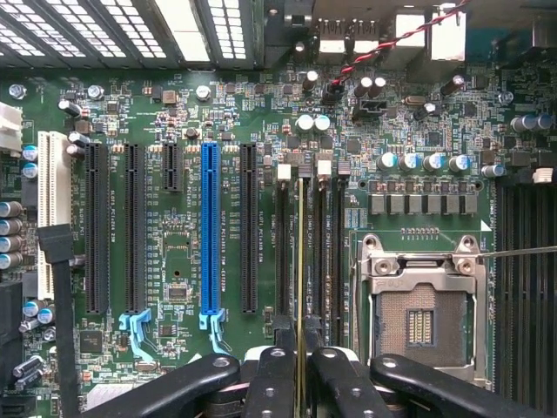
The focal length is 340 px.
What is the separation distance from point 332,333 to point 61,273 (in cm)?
14.5

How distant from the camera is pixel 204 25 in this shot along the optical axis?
14.6cm

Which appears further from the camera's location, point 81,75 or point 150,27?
point 81,75

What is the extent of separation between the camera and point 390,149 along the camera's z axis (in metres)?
0.193

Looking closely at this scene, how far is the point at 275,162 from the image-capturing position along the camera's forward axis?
19.1cm

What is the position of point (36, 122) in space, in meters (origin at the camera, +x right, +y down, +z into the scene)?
(-0.133, -0.050, 0.187)

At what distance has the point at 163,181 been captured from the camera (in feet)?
0.592

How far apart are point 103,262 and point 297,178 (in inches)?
4.48

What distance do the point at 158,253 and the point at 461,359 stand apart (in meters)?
0.180

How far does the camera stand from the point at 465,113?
0.639 feet

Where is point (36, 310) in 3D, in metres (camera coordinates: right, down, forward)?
(-0.127, 0.052, 0.179)

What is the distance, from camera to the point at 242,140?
0.625 ft

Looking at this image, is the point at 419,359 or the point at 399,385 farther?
the point at 419,359

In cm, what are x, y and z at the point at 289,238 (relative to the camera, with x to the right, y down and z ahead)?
(0.7, 1.4, 18.9)

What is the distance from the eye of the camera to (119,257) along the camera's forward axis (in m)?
0.189

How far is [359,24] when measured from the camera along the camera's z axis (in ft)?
0.576

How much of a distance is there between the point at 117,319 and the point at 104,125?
10.7cm

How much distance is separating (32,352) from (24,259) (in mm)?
52

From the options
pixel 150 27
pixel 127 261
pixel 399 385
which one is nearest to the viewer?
pixel 399 385

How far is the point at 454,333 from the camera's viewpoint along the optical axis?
192mm

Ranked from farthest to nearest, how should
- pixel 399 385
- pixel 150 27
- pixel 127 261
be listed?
pixel 127 261 > pixel 150 27 > pixel 399 385

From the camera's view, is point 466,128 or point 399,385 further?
point 466,128

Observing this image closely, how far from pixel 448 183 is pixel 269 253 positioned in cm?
10.9
